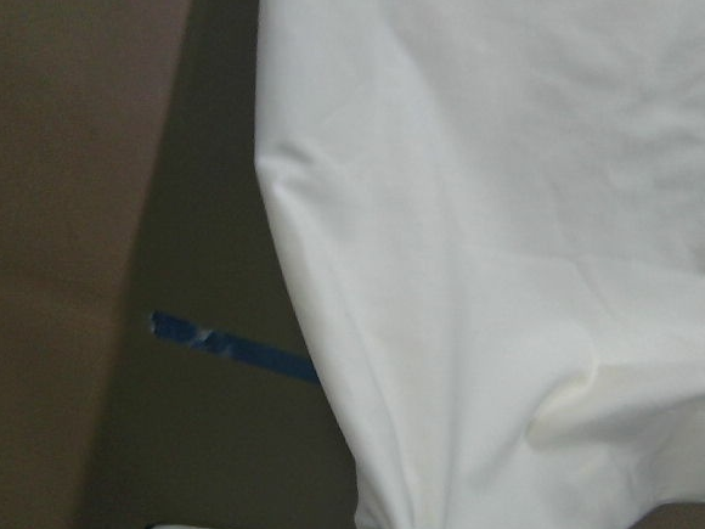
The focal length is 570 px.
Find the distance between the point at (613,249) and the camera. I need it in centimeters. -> About 27.7 centimeters from the camera.
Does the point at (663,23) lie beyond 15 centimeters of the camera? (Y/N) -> Y.
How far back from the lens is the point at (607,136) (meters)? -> 0.279 meters, roughly.
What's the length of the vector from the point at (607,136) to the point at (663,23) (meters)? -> roughly 0.069 meters
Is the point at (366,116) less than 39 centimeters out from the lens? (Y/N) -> Y.
